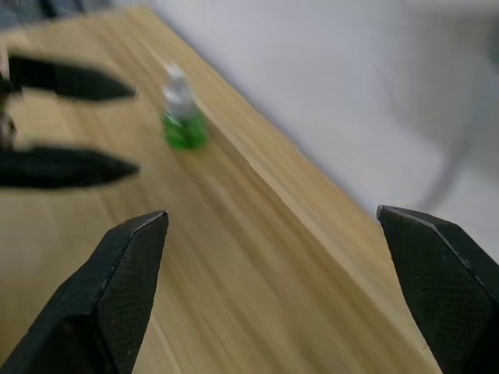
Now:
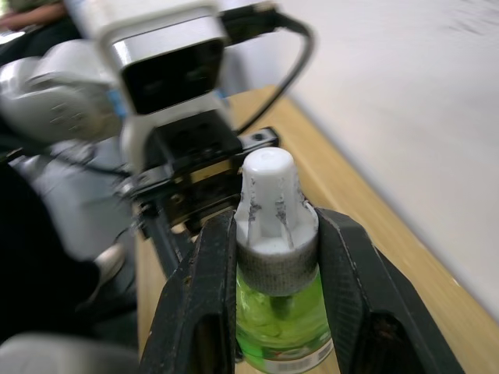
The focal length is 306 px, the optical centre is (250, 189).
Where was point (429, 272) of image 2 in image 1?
[305, 172]
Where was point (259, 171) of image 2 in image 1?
moved
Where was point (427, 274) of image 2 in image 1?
[304, 174]
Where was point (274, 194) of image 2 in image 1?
moved
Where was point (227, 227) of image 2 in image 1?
on the gripper
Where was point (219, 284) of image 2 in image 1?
on the gripper
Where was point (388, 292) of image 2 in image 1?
on the gripper
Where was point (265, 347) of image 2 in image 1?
moved
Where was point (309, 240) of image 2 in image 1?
moved
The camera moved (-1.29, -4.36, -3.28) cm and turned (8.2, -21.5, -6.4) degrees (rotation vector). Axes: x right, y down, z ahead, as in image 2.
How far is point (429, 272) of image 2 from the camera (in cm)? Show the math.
Match in image 1: (305, 172)
Lens distortion: small
Without the rotation = (305, 172) rotated by (-8.2, 21.5, 6.4) degrees = (439, 232)
Disparity in y = 232 - 272 = -40 px
Pixels from centre = 232 - 189 = 43 px
Depth = (focal length * move down - pixels from centre * move ahead) / disparity = (306 * (-4.36) - 43 * (-3.28)) / (-40) = (-1334.16 - (-141.04)) / (-40) = -1193.12 / (-40) = 29.8 cm
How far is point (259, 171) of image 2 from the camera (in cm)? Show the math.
Match in image 1: it moved, so can't triangulate
Estimated depth: about 8.1 cm
